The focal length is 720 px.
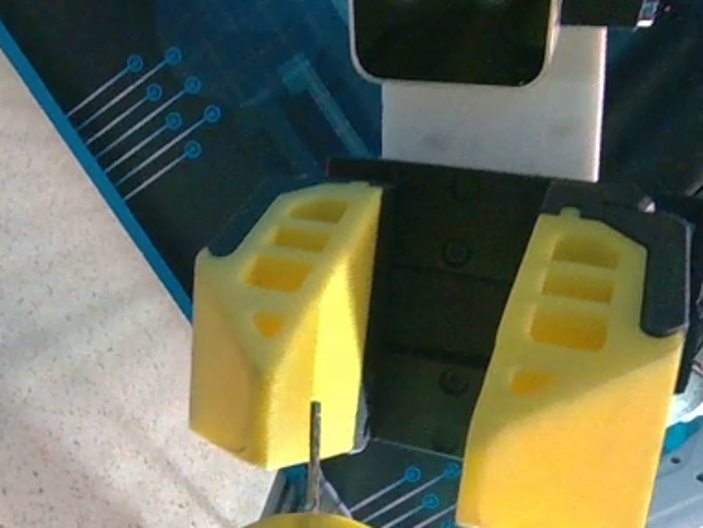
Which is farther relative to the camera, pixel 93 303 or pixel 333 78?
pixel 333 78

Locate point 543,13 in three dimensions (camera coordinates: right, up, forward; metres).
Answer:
(0.039, 0.051, 0.150)

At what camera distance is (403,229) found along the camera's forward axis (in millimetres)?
168

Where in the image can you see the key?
(314, 466)

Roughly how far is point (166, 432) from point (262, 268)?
1.515ft

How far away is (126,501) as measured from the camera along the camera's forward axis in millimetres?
447

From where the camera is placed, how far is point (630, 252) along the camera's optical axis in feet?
0.422

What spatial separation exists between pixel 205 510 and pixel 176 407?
9.5 centimetres

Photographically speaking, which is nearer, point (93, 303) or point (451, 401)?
point (451, 401)

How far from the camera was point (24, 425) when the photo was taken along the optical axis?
0.401m

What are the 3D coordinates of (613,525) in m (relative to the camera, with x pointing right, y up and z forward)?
(0.038, -0.038, 0.106)

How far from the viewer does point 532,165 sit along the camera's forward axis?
172 mm

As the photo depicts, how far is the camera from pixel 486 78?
0.527ft

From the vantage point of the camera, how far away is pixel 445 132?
17.3cm

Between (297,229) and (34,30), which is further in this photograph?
(34,30)

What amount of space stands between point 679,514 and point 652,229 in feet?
1.196

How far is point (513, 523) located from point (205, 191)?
0.710m

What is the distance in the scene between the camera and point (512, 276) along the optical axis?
0.164 meters
